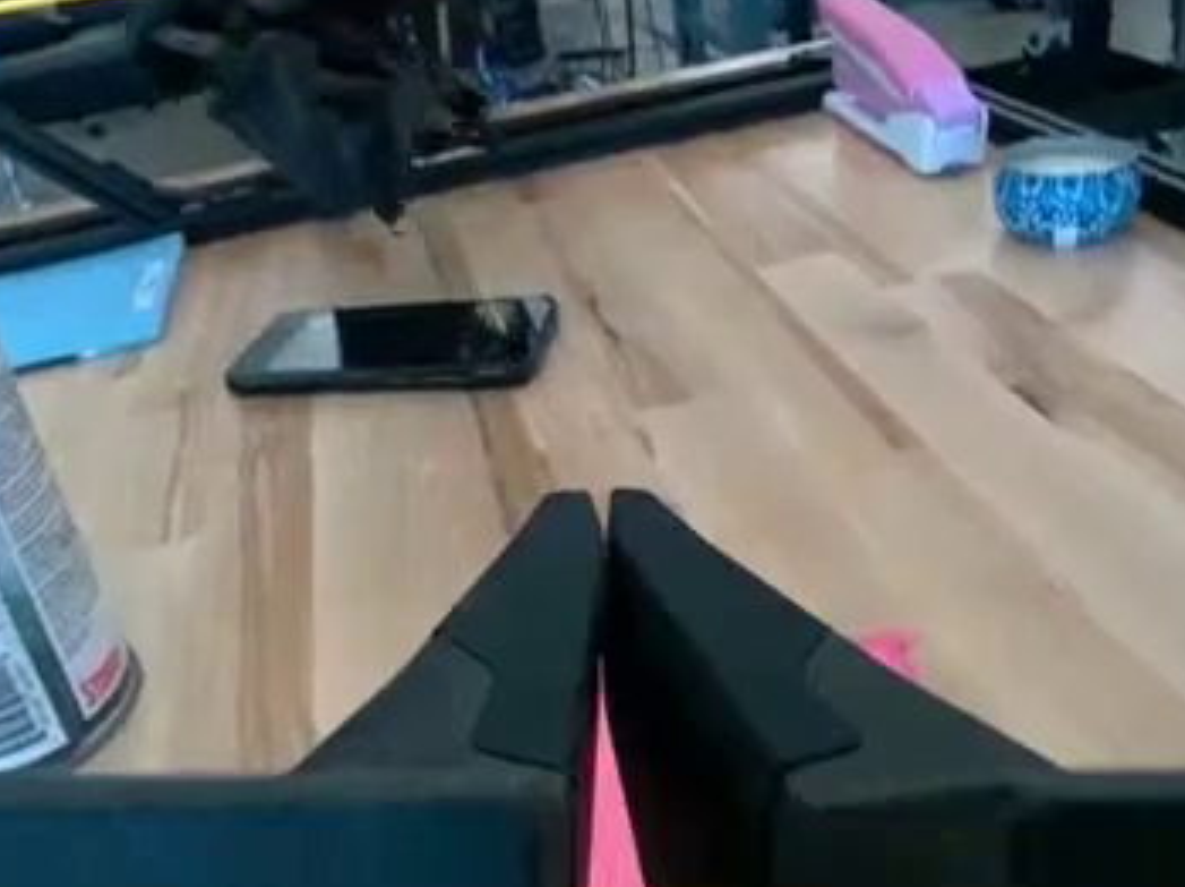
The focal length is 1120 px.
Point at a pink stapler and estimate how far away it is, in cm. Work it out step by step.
Position in the image: (901, 96)
Edge pixels: (863, 131), (928, 35)
Size in pixels = √((928 - 863)² + (131 - 35)²) = 116 px
Actual size ≈ 7.0 cm
Distance from the camera = focal length · actual size / size in pixels = 1120 · 7.0 / 116 = 67.6 cm
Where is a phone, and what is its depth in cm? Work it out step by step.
Position in the image: (456, 348)
Edge pixels: (237, 359), (552, 340)
Size in pixels = √((552 - 237)² + (359 - 340)²) = 316 px
Actual size ≈ 15.6 cm
Distance from the camera = focal length · actual size / size in pixels = 1120 · 15.6 / 316 = 55.3 cm
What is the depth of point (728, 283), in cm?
54.4
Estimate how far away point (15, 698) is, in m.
0.309
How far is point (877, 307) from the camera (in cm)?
49.4
